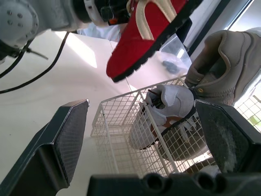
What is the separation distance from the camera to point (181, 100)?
0.760 feet

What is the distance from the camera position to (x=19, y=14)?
0.604 feet

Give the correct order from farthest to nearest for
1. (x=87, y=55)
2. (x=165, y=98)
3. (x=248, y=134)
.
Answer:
(x=87, y=55) → (x=165, y=98) → (x=248, y=134)

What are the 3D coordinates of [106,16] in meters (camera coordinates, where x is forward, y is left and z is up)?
(0.190, 0.030, 0.097)

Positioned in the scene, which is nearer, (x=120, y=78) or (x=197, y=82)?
(x=120, y=78)

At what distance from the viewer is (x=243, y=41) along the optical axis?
200 millimetres

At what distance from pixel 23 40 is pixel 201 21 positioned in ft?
3.441

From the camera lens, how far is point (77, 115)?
82 mm

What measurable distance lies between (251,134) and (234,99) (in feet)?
0.671

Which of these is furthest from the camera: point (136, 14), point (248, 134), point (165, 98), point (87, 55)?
point (87, 55)

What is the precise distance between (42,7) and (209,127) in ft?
0.736

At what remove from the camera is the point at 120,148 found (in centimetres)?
35.0

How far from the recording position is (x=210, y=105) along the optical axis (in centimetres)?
8.4

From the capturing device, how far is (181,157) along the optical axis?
0.971 ft

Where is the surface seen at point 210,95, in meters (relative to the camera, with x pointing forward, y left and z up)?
(0.242, -0.120, 0.004)

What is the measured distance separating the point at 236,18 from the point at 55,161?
46.78 inches

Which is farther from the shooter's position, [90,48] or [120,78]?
[90,48]

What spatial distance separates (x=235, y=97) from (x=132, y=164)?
0.757 ft

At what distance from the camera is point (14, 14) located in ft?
0.597

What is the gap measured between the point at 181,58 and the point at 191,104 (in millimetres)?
479

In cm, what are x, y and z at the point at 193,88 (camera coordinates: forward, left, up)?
(27.4, -10.7, 1.6)

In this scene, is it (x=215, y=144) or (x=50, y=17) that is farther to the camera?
(x=50, y=17)

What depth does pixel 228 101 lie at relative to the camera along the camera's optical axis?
9.22 inches
